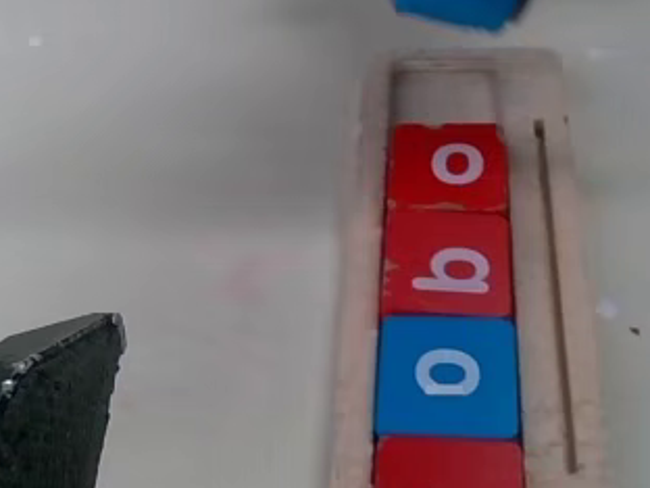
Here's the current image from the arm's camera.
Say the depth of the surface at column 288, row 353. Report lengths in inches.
7.6 inches
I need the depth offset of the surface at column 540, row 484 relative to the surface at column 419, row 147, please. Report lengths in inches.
-2.1 inches
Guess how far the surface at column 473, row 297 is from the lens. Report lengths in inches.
7.6 inches
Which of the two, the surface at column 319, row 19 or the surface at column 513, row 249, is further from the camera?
The surface at column 319, row 19
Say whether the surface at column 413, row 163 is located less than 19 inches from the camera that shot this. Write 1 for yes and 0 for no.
1
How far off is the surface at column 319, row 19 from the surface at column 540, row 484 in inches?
6.6 inches
